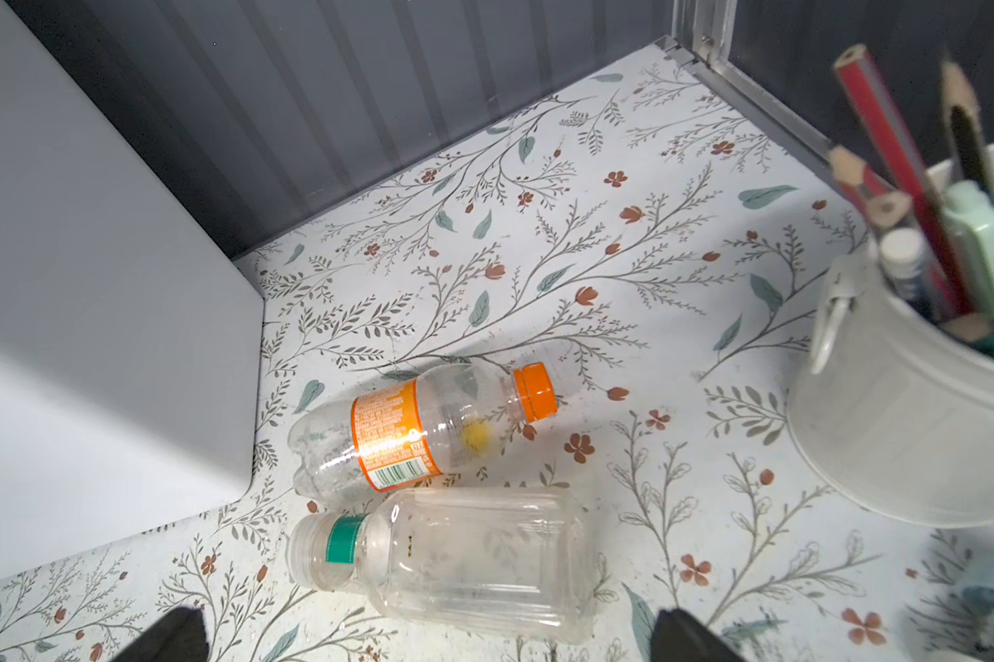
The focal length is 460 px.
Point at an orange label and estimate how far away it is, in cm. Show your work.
Position in the image: (395, 459)
Edge pixels: (354, 447), (422, 429)
Apparent size = √((422 - 354)² + (447 - 429)²) = 70 px
True size ≈ 4.0 cm
Depth = focal length × true size / apparent size = 460 × 4.0 / 70 = 26.3 cm
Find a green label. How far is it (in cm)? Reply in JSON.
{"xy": [340, 547], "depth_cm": 24.6}
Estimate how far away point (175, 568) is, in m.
0.332
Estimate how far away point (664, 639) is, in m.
0.090
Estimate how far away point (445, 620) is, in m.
0.207
